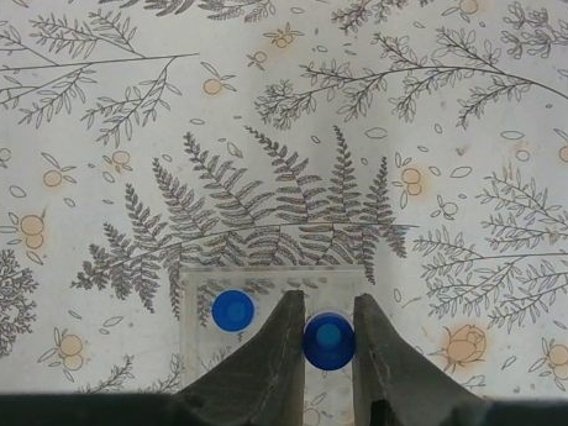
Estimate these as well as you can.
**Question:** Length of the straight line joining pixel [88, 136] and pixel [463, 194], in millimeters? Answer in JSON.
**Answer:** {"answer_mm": 183}

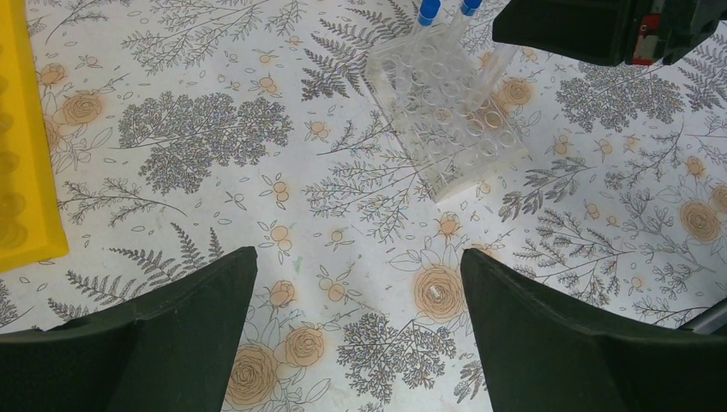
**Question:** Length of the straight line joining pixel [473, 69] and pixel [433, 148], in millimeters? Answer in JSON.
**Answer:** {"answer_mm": 99}

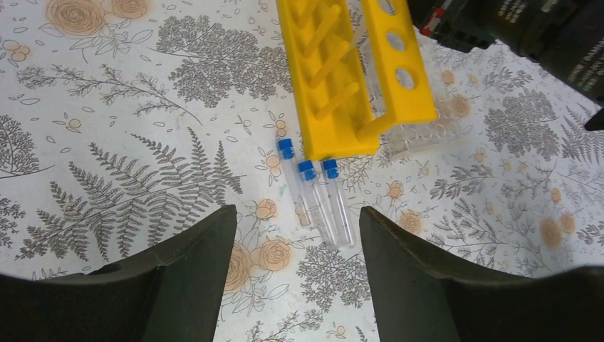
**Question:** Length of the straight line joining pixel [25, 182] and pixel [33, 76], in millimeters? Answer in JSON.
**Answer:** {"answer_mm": 81}

